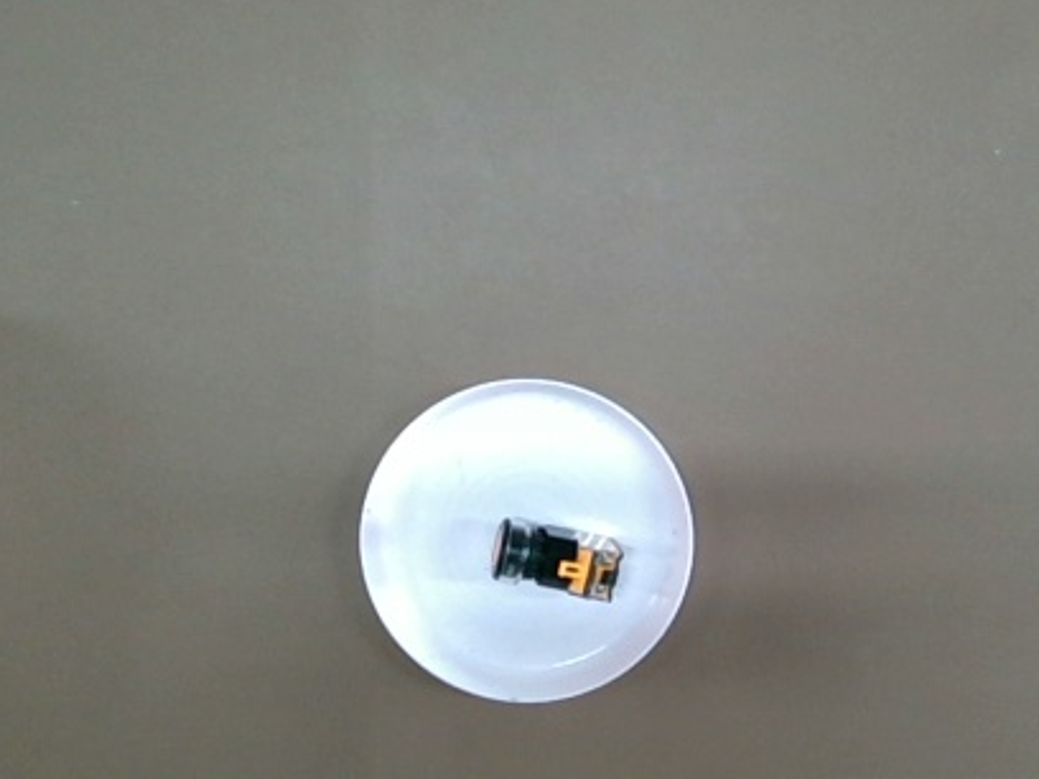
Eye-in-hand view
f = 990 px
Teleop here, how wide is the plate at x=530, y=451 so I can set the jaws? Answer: 186mm
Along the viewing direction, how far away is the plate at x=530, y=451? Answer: 558mm
